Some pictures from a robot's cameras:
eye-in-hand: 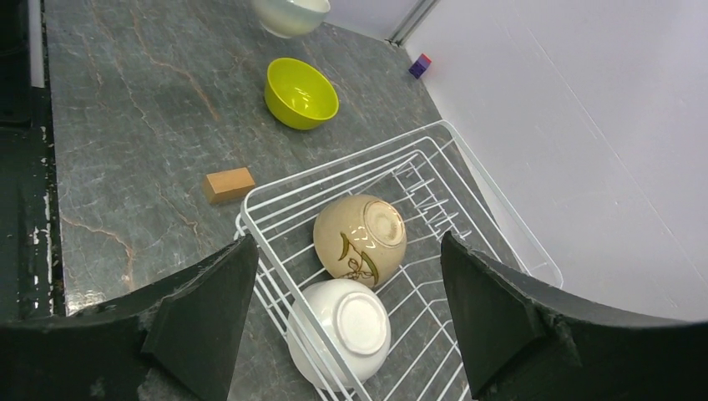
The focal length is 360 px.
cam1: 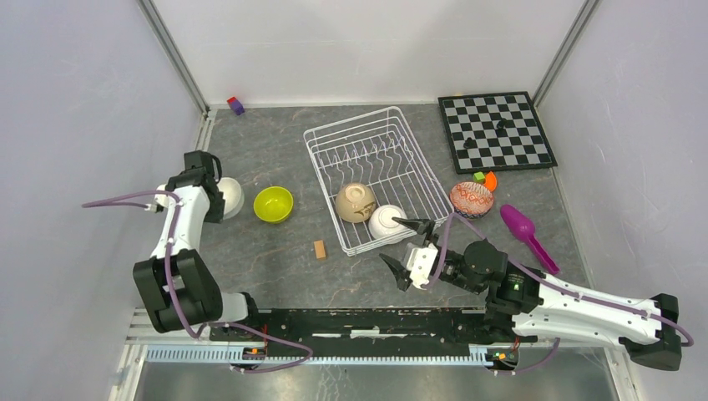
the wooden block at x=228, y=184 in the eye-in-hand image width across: 3.4 cm.
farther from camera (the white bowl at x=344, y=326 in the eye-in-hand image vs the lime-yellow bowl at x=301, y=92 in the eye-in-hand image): The lime-yellow bowl.
